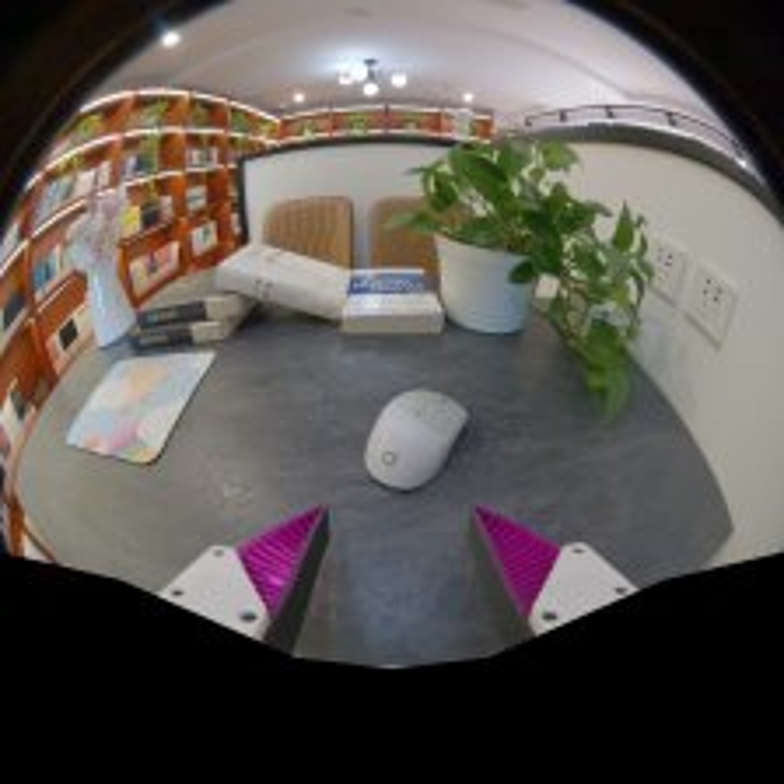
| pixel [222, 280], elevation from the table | 3.5 inches |
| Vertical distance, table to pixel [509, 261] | 4.7 inches |
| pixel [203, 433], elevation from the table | 0.0 inches |
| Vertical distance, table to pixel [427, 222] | 6.0 inches |
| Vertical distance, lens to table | 8.2 inches |
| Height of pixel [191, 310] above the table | 2.0 inches |
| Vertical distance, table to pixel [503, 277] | 3.8 inches |
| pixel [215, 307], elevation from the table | 1.9 inches |
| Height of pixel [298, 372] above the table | 0.0 inches |
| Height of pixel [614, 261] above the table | 6.6 inches |
